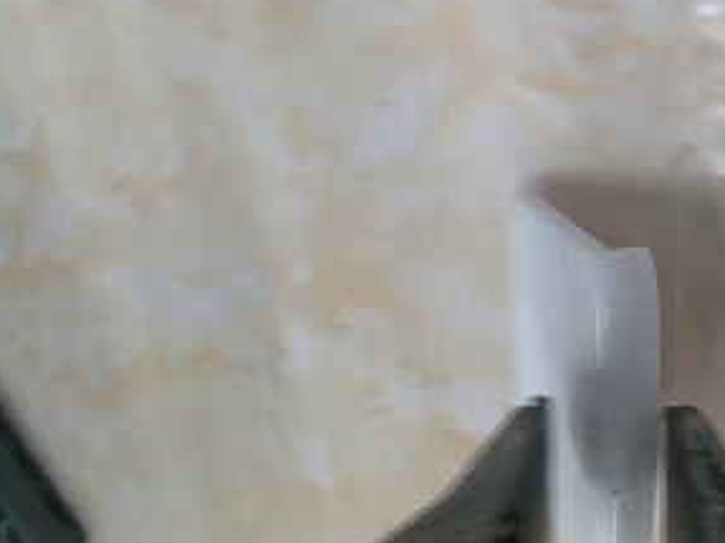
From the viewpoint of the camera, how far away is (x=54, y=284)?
0.294m

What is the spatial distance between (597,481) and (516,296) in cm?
3.8

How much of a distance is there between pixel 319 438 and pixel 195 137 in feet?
0.213

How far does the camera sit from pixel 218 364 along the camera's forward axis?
0.251 meters

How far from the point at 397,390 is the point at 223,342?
53 mm

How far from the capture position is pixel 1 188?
29.6 cm

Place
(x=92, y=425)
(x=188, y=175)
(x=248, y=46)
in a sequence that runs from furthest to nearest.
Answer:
(x=92, y=425) → (x=188, y=175) → (x=248, y=46)

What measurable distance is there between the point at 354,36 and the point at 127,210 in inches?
3.54

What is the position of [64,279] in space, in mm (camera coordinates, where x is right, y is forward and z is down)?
(-69, 288, 2)

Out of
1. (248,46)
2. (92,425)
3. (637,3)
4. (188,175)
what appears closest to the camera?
(637,3)

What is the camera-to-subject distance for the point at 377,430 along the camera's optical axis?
0.713ft

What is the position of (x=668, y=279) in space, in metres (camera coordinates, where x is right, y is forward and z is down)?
(0.044, 0.153, 0.001)

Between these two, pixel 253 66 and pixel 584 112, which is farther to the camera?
pixel 253 66

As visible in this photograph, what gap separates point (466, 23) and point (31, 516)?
0.727 ft

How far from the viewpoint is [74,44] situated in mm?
248

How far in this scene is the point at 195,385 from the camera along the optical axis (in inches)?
10.29

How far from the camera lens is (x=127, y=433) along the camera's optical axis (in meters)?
0.294

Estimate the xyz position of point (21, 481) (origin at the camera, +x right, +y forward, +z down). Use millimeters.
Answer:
(-91, 335, 58)

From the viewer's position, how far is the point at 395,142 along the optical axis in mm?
186

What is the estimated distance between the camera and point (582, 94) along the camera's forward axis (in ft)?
0.504

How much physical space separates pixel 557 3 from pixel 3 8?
15.4cm

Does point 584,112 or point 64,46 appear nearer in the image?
point 584,112
